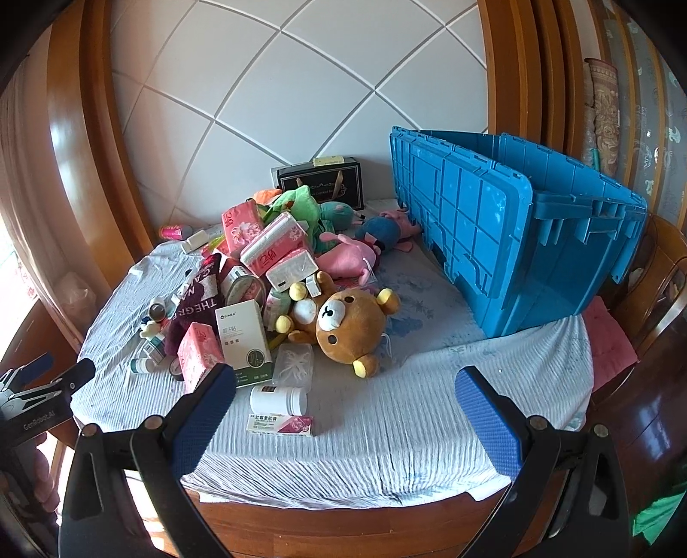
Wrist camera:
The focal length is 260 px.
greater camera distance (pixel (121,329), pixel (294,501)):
Pixel (121,329).
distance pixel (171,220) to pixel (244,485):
109 cm.
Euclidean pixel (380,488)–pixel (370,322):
25 cm.
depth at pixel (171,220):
97 cm.
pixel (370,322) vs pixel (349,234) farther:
Pixel (349,234).
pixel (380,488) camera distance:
30 cm.
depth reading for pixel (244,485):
31 cm.
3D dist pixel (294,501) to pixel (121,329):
65 cm.
